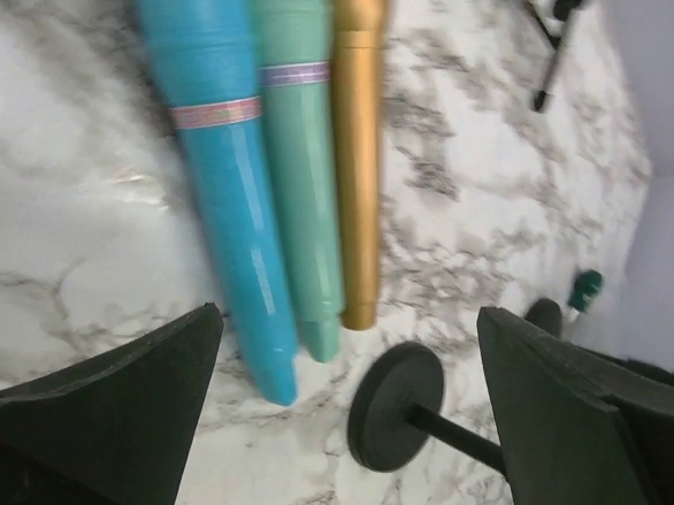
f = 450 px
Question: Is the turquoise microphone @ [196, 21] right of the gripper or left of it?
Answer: left

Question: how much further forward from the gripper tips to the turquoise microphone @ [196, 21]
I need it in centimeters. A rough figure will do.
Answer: 10 centimeters

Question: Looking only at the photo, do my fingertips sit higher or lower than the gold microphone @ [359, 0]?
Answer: lower

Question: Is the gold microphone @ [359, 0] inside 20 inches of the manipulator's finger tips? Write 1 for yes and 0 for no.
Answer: 1

